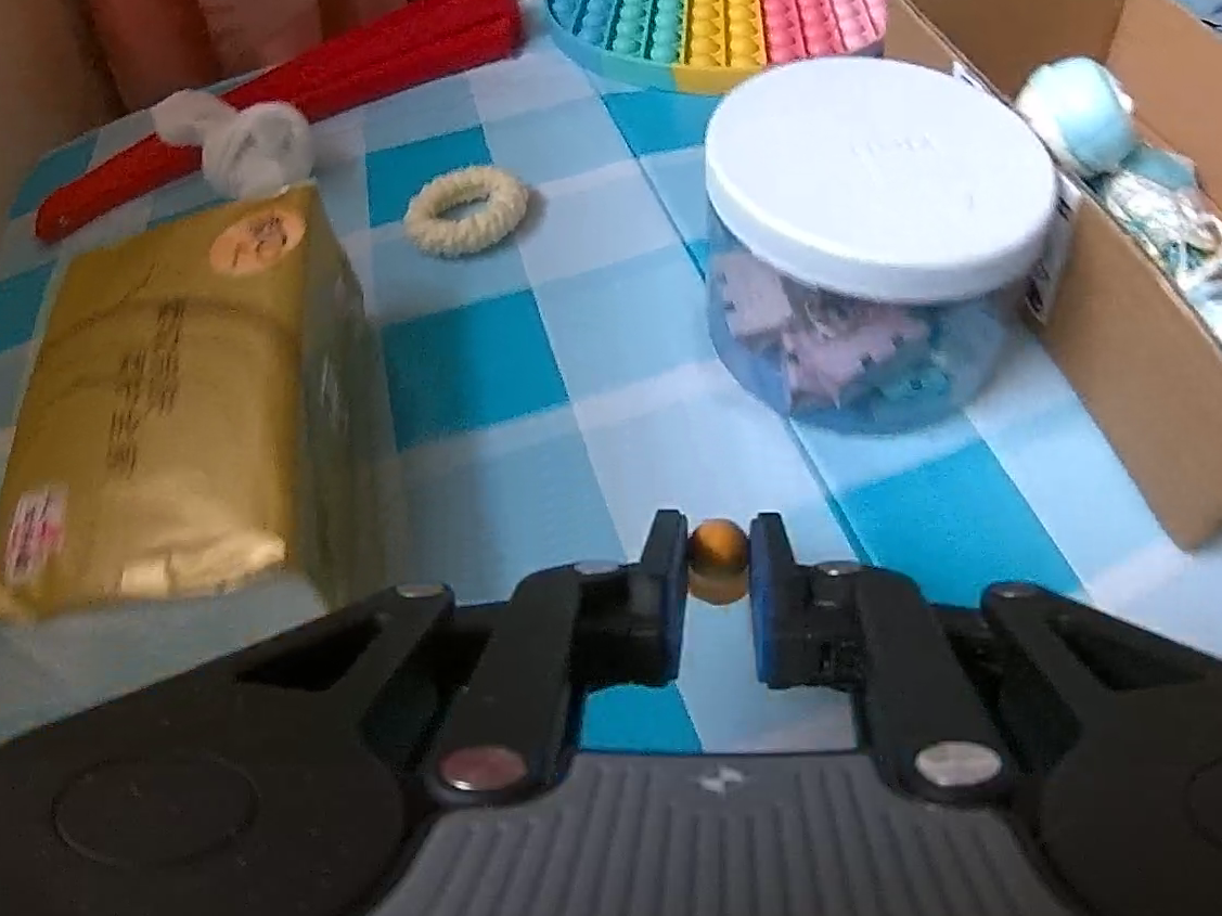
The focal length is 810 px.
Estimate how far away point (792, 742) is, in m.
0.175
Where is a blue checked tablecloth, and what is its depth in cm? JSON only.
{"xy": [568, 371], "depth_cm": 25.1}
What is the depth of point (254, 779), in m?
0.051
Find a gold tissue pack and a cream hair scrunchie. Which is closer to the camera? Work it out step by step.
Gold tissue pack: pixel (167, 392), depth ≈ 16.3 cm
Cream hair scrunchie: pixel (467, 214), depth ≈ 30.2 cm
Comparison: 16.3 < 30.2
Closer to the camera: gold tissue pack
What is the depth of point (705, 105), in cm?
35.7
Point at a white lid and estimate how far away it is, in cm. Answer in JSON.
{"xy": [877, 176], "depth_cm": 20.5}
